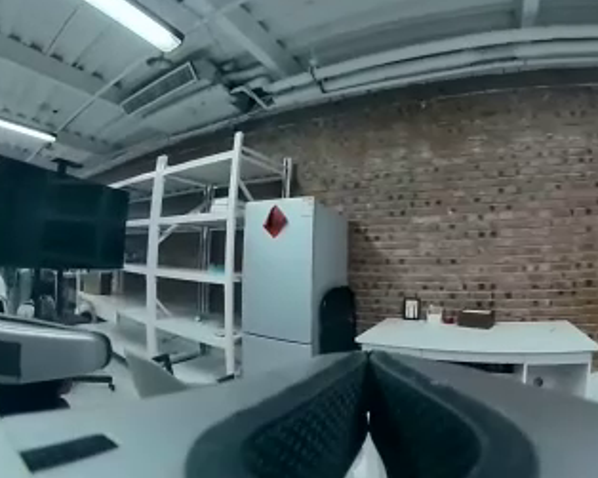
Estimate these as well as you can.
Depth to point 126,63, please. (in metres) 2.3 m
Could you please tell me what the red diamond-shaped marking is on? The tall, pale fridge-like cabinet
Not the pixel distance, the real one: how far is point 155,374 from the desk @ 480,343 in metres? 1.4 m
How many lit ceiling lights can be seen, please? Two
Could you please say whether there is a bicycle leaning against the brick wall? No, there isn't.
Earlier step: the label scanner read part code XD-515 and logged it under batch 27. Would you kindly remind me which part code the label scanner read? XD-515
